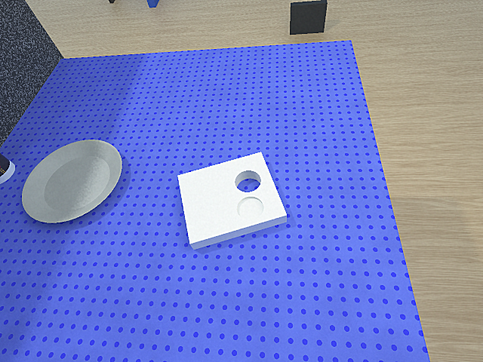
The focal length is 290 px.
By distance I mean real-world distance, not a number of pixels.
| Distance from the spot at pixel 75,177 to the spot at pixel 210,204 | 12 inches |
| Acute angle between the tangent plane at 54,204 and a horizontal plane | 1 degree |
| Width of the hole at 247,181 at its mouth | 2 inches |
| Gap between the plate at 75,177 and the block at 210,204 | 4 inches |
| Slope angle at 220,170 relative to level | 0 degrees |
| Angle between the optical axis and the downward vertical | 35 degrees |
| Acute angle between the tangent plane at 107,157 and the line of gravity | 64 degrees |
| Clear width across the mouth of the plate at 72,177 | 7 inches |
